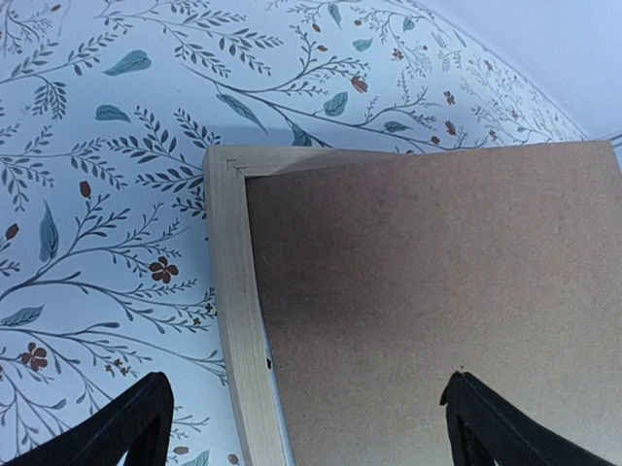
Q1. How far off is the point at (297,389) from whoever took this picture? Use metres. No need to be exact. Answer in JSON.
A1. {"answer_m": 0.17}

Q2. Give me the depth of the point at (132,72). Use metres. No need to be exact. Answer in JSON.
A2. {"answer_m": 0.17}

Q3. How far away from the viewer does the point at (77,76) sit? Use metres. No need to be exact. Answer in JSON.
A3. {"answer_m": 0.16}

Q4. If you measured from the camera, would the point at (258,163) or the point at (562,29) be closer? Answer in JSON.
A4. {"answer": "point at (258,163)"}

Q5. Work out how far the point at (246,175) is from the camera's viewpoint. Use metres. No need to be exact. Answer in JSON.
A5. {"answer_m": 0.17}

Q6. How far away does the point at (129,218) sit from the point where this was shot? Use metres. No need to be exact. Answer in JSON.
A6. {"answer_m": 0.16}

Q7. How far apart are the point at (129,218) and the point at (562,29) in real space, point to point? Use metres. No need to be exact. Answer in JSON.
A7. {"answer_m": 0.57}

